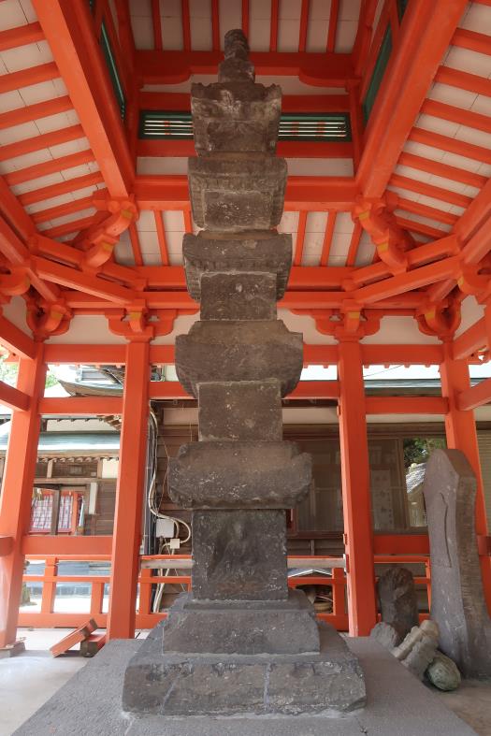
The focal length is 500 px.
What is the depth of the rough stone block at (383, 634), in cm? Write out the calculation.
Edges: (373, 627), (400, 643)
Actual span ≈ 31.0 cm
Apparent span = sqrt((400 - 373)^2 + (643 - 627)^2) = 31 px
Distance from the camera = focal length * actual span / apparent span = 500 * 31.0 / 31 = 500.0 cm
